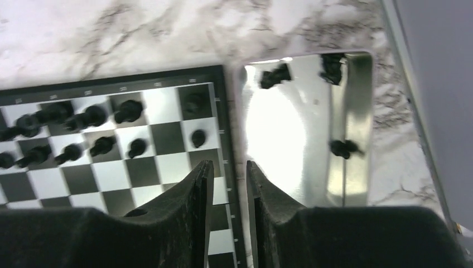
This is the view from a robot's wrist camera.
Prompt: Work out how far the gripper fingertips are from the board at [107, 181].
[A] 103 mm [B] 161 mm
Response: [B] 161 mm

